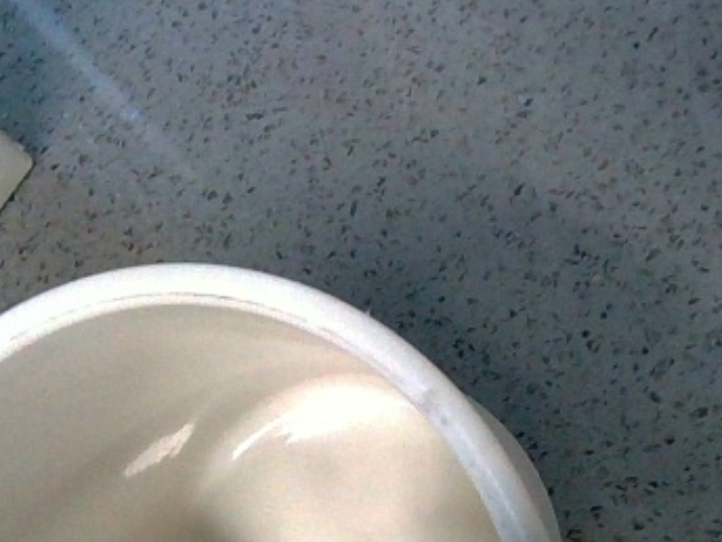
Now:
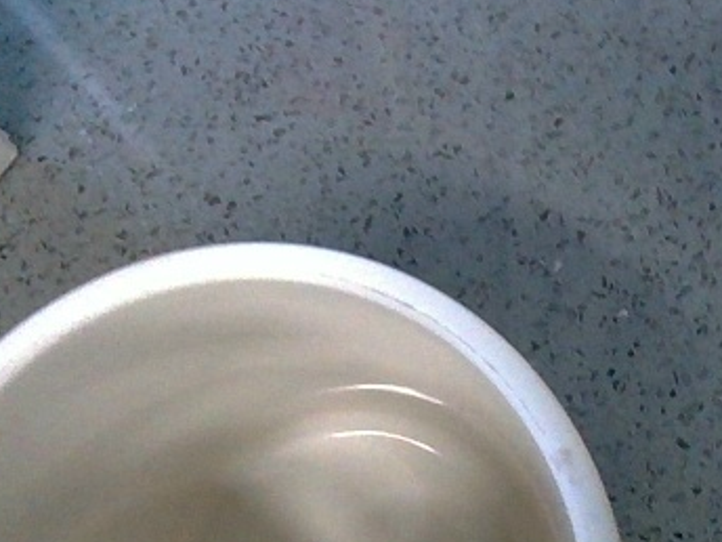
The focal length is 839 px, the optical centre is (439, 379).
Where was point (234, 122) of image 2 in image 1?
[227, 122]
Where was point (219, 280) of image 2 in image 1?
moved
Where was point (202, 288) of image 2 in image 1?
moved
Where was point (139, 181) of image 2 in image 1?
[143, 182]
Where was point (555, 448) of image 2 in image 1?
moved
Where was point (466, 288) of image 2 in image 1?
[447, 262]
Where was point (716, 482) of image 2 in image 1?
[688, 432]
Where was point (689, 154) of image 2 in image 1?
[654, 123]
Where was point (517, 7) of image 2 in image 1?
out of view
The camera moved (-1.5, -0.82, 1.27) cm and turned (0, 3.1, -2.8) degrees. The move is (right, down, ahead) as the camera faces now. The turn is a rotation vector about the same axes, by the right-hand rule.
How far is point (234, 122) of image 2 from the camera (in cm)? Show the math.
Same point in image 1: (227, 122)
Lens distortion: small
Corrected for the turn = (227, 122) rotated by (0, -3.1, 2.8) degrees = (191, 107)
Parallax in x = 191 - 234 = -43 px
Pixels from centre = 191 - 439 = -248 px
Depth = (focal length * move right - pixels from centre * move ahead) / parallax = (839 * (-1.5) - (-248) * 1.27) / (-43) = (-1258.5 - (-314.96)) / (-43) = -943.54 / (-43) = 21.9 cm
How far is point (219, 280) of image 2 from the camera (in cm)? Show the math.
Same point in image 1: it moved, so can't triangulate
Depth: about 10.8 cm
